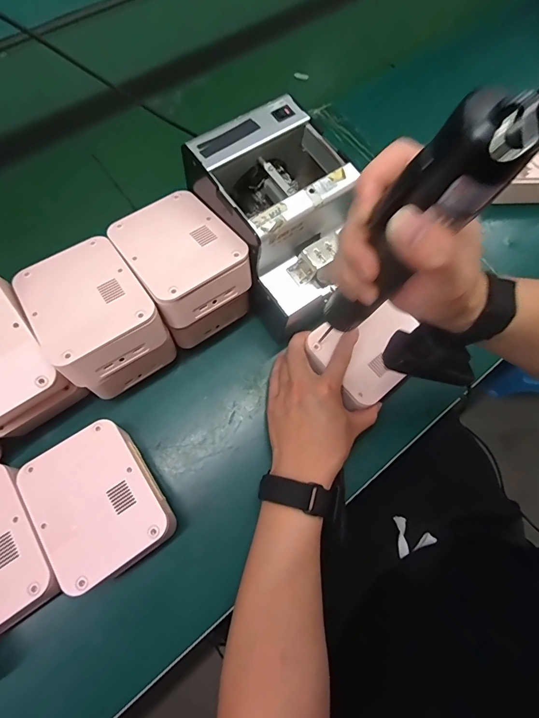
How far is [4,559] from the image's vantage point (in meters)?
0.321

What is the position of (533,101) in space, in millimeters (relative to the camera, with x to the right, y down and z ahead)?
(99, -97, 144)

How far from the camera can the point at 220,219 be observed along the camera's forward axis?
1.238ft

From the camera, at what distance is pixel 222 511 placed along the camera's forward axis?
1.315 ft

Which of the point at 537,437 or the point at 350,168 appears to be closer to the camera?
the point at 350,168

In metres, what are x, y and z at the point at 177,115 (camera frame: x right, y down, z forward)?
(-0.142, -0.377, 0.590)

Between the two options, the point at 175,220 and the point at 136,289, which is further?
the point at 175,220

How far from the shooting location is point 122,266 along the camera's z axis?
1.176 ft

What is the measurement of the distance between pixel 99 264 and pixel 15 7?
2.178 ft

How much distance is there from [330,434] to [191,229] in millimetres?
236

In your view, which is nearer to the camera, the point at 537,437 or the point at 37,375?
the point at 37,375

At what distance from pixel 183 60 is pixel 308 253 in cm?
47.4

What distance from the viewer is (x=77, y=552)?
32.9cm

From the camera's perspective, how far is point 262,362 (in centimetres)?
45.2

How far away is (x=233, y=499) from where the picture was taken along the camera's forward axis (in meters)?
0.407

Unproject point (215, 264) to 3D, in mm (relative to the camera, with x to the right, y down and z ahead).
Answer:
(-50, -87, 349)

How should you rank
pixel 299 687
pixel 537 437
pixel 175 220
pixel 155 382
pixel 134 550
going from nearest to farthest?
pixel 299 687 < pixel 134 550 < pixel 175 220 < pixel 155 382 < pixel 537 437

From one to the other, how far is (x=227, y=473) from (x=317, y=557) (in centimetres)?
13.0

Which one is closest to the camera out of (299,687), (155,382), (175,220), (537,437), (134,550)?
(299,687)

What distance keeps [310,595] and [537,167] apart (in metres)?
0.594

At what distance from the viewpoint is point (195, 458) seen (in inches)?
16.27

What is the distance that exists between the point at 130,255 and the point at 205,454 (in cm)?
21.9

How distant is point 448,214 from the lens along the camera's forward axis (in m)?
0.182
